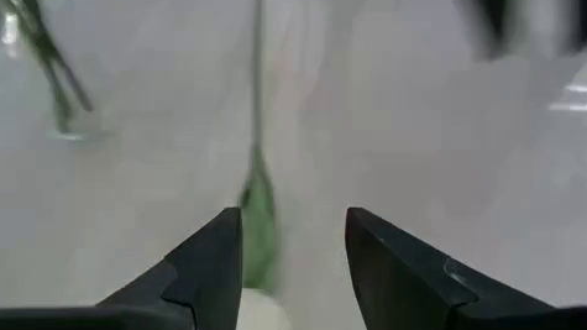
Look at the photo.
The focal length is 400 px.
- further back: the point at (271, 221) or the pale bloom near (260, 328): The point at (271, 221)
- the pale bloom near (260, 328) ↔ the point at (413, 246) distance: 12.4 centimeters
- closer one (the point at (24, 182), the point at (35, 293)): The point at (35, 293)
- closest between the point at (230, 21) and the point at (378, 153): The point at (378, 153)
- the point at (431, 173) distance to camera: 25.3 centimeters
- the point at (413, 246) distance from lens: 8.3 centimeters
